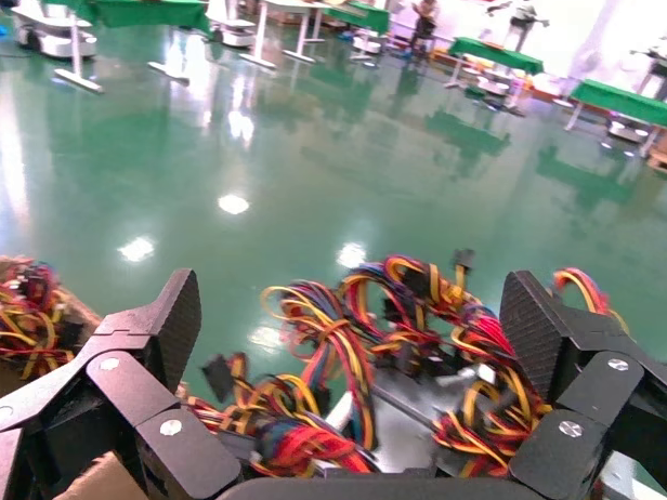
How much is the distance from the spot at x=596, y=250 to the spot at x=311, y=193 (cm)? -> 181
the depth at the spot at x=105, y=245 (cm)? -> 197
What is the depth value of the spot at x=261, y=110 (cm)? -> 366
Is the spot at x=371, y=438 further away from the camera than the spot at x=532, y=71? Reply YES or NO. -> NO.
